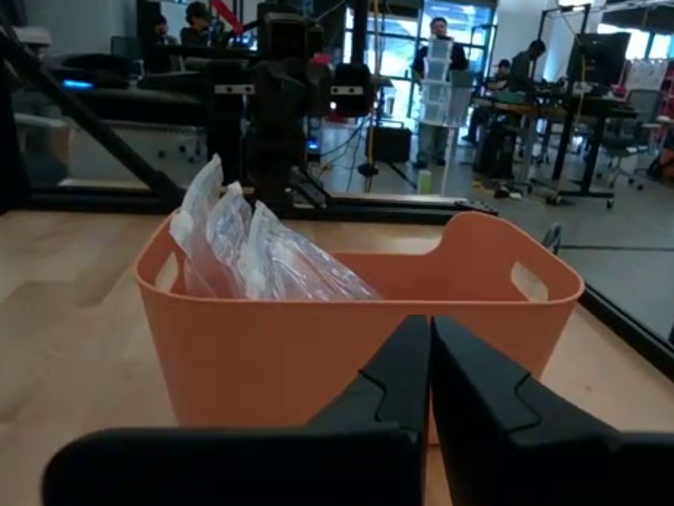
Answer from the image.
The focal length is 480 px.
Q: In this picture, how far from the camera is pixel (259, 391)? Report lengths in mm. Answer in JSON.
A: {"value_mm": 268}
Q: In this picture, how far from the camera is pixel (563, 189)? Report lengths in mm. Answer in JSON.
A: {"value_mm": 4540}
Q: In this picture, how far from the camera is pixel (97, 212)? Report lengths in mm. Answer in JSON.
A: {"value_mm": 713}
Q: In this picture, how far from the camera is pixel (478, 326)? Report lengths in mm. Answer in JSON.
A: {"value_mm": 257}
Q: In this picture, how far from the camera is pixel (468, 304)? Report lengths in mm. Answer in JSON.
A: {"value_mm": 252}
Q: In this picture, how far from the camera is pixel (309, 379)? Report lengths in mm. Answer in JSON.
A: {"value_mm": 265}
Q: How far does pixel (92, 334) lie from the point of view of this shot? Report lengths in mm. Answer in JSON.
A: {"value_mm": 418}
